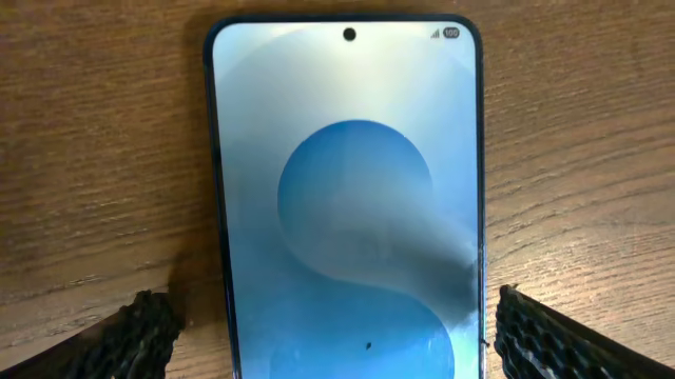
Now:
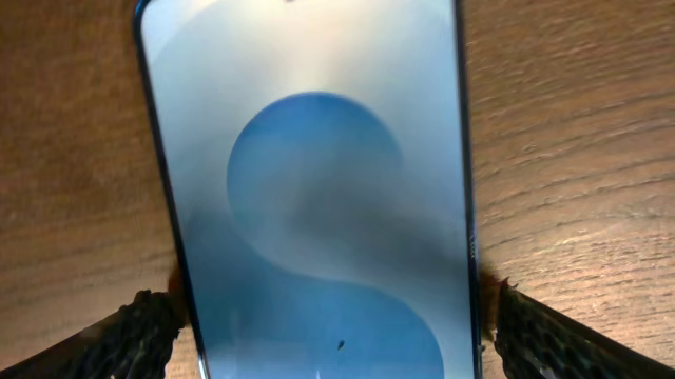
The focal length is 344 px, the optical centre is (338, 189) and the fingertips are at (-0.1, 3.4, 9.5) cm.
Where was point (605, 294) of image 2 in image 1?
[599, 287]
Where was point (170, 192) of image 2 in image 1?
[222, 205]
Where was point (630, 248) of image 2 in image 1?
[614, 249]
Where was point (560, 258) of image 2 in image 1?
[565, 258]
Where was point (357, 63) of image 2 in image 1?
[397, 98]
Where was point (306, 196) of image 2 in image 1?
[351, 210]
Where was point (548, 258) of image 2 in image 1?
[557, 259]
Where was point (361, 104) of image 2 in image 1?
[400, 132]
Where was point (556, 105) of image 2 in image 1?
[560, 136]
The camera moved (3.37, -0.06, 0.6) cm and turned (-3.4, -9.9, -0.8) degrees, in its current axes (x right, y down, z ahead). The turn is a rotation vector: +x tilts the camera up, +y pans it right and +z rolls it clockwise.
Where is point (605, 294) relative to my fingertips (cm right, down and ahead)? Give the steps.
Same point in image 1: (599, 287)
Lens distortion: small
Corrected for the turn = (599, 287) rotated by (3.4, 9.9, 0.8) degrees = (700, 284)
Shift in x = 700 - 605 = 95 px
Pixels from centre = 700 - 338 = 362 px
Depth = (focal length × move right - pixels from centre × move ahead) / shift = (344 × 3.37 - 362 × 0.6) / 95 = (1159.28 - 217.2) / 95 = 942.08 / 95 = 9.9 cm
Right of the camera = (x - centre x) × depth / focal length = (605 - 338) × 9.9 / 344 = 7.7 cm
Down from the camera = (y - centre y) × depth / focal length = (294 - 189) × 9.9 / 344 = 3.0 cm
Offset = (right, down, depth) - fingertips = (7.7, 3.0, 9.9) - (-0.1, 3.4, 9.5) = (7.8, -0.4, 0.4) cm
Between the fingers? no
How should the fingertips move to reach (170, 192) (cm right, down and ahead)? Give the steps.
Same point in image 1: (222, 205)
Lens distortion: small
Corrected for the turn = (222, 205) rotated by (3.4, 9.9, 0.8) degrees = (285, 183)
Shift in x = 285 - 170 = 115 px
Pixels from centre = 285 - 338 = -53 px
Depth = (focal length × move right - pixels from centre × move ahead) / shift = (344 × 3.37 - (-53) × 0.6) / 115 = (1159.28 - (-31.8)) / 115 = 1191.08 / 115 = 10.4 cm
Right of the camera = (x - centre x) × depth / focal length = (170 - 338) × 10.4 / 344 = -5.1 cm
Down from the camera = (y - centre y) × depth / focal length = (192 - 189) × 10.4 / 344 = 0.1 cm
Offset = (right, down, depth) - fingertips = (-5.1, 0.1, 10.4) - (-0.1, 3.4, 9.5) = (-5.0, -3.3, 0.9) cm
Between the fingers? no
